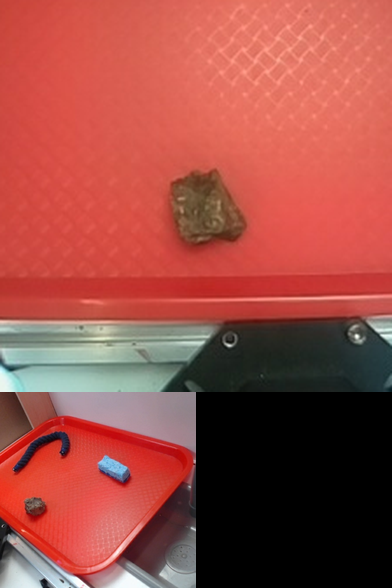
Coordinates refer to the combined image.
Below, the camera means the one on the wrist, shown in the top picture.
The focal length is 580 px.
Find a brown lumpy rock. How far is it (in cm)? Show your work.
Position in the image: (209, 207)
Edges: (204, 172), (211, 240)
Apparent size = √((211 - 204)² + (240 - 172)²) = 68 px
True size ≈ 3.3 cm
Depth = focal length × true size / apparent size = 580 × 3.3 / 68 = 28.1 cm
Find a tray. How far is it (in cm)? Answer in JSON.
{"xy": [238, 294], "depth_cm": 27.5}
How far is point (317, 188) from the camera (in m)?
0.296
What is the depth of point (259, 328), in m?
0.272
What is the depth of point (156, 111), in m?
0.299
